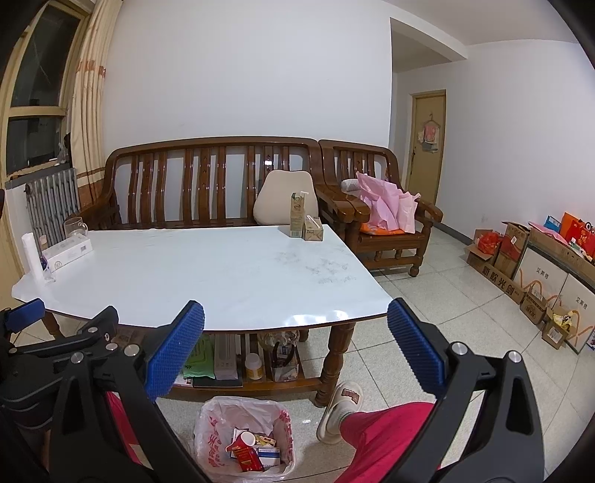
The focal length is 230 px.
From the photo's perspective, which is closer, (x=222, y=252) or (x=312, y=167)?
(x=222, y=252)

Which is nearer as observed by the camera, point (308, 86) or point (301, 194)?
point (301, 194)

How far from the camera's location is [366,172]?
1.754 meters

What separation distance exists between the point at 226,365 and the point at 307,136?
5.164 feet

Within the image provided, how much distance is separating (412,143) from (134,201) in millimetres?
3690

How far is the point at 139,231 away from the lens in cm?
69.3

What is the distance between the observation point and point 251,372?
0.568m

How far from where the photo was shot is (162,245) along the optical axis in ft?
1.996

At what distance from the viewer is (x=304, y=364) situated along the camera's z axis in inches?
33.06

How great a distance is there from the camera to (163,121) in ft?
4.323

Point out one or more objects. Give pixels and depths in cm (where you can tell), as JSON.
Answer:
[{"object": "thin printed plastic bag", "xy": [212, 438]}, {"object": "small blue-and-white box", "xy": [269, 453]}, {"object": "tall drink carton", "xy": [298, 214], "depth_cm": 68.6}, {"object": "crushed paper cup", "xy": [245, 440]}]

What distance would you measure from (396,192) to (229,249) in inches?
42.94

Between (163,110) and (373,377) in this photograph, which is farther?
(163,110)

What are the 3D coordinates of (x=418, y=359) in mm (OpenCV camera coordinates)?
(53, 53, 80)

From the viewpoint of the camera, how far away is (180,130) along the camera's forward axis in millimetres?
1381

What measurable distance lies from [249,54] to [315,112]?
0.710 m

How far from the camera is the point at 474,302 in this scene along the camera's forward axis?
3.872ft

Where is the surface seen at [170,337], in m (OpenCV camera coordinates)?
(-0.055, 0.043, 0.081)
